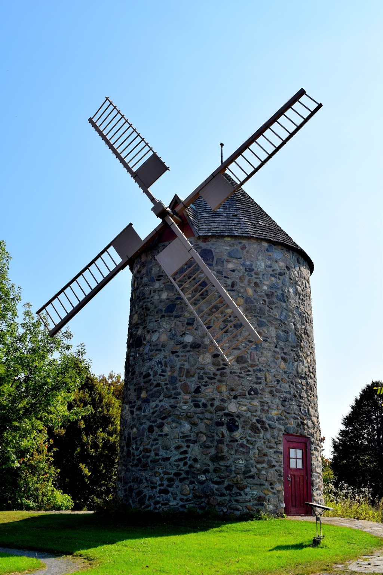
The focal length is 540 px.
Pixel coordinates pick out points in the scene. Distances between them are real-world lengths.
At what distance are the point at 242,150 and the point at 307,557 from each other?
9.00 metres

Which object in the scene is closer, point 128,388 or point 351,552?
point 351,552

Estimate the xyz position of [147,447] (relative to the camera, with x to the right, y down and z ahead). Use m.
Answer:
(-1.05, 3.84, 12.94)

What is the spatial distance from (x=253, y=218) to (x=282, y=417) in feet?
17.4

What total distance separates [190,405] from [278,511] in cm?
305

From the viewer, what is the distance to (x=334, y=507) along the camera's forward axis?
13727mm

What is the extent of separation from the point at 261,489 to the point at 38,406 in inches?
253

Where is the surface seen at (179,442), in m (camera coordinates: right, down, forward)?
(-0.27, 3.59, 12.49)

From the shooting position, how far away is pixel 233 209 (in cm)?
1476

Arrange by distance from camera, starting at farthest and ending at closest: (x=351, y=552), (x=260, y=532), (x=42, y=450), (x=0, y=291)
(x=42, y=450), (x=0, y=291), (x=260, y=532), (x=351, y=552)

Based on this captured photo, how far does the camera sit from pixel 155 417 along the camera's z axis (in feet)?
42.7

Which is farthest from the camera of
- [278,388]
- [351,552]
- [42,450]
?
[42,450]

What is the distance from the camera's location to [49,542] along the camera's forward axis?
9867mm

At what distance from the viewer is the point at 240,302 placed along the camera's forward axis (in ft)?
43.6

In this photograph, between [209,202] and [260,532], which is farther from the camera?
[209,202]

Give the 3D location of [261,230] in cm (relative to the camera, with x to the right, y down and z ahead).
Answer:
(185, -151, 1423)

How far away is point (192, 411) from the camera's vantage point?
12602 mm

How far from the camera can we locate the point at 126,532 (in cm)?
1054

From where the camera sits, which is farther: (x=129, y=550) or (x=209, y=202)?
(x=209, y=202)

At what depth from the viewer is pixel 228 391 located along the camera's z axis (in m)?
12.6

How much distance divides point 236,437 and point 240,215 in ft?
19.2

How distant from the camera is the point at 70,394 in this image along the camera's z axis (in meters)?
15.9

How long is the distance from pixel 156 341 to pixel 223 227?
3.40 metres
